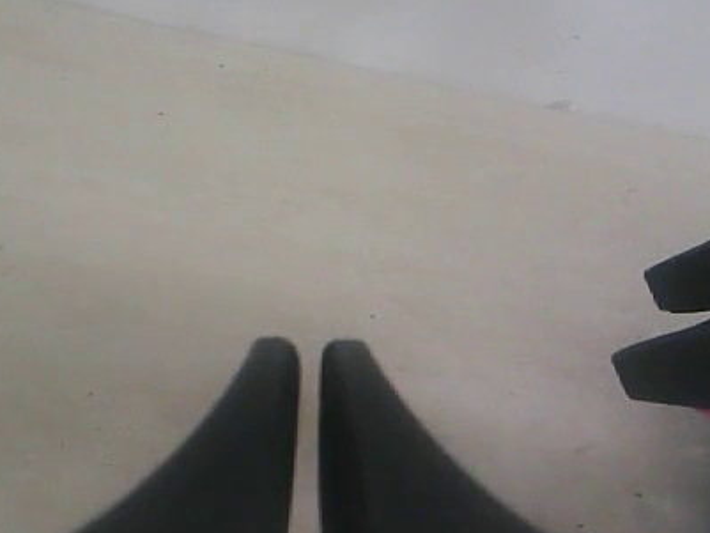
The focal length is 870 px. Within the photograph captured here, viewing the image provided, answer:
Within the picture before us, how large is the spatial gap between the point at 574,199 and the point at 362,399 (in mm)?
557

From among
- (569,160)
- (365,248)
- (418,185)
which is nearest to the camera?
(365,248)

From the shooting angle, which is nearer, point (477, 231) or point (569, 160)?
point (477, 231)

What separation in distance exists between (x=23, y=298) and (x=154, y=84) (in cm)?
23.4

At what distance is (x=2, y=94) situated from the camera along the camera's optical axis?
512mm

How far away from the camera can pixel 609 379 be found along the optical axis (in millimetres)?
473

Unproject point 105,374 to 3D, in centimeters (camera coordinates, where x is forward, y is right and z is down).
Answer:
(36.9, -10.5, 4.5)

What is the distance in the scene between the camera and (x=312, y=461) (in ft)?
0.374

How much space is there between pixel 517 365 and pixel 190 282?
0.173m

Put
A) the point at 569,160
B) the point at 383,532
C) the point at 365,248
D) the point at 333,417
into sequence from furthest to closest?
the point at 569,160, the point at 365,248, the point at 333,417, the point at 383,532

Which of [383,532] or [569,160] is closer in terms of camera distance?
[383,532]

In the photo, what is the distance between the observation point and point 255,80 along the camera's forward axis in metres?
0.628

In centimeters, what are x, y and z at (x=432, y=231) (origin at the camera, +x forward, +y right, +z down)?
(53.7, 4.8, -2.2)

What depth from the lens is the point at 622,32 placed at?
2.285 ft

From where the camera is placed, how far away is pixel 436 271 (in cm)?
50.4

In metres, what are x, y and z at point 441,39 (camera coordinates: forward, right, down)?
(0.685, 0.069, -0.180)

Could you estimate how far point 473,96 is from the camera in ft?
2.371

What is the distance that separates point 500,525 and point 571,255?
0.506 metres

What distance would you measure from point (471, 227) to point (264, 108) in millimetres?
167

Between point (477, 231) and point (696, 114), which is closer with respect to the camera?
point (477, 231)

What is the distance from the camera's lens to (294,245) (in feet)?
1.581

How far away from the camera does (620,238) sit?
0.600m

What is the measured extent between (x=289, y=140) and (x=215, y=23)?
0.144 meters
